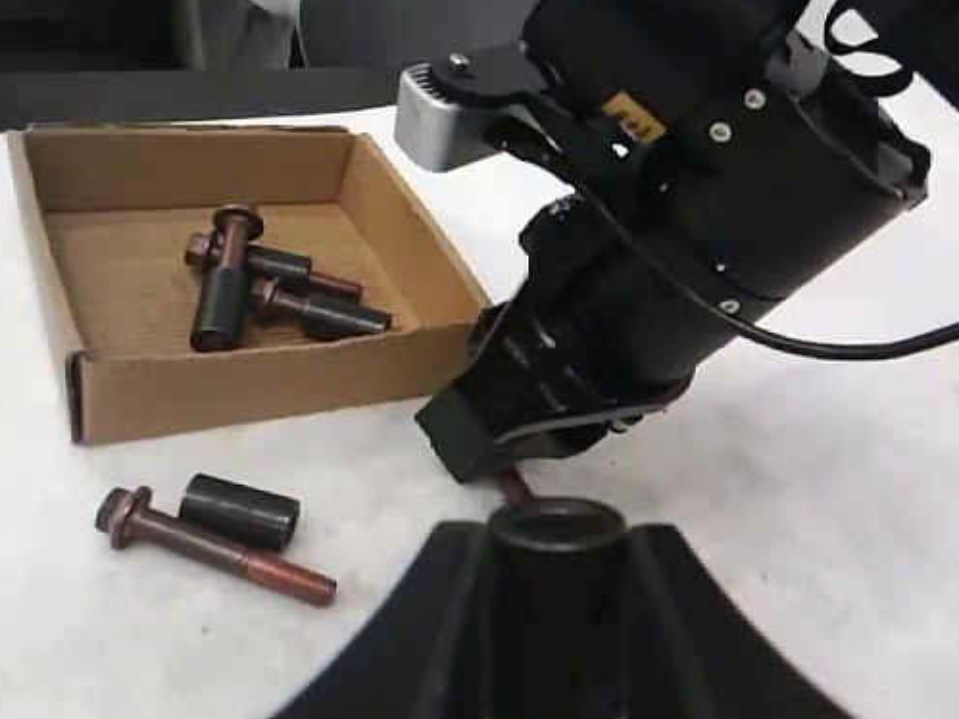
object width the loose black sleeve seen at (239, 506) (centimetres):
1.7
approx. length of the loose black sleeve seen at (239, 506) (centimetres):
3.6
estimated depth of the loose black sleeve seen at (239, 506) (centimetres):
30.1
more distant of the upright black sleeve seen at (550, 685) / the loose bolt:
loose bolt
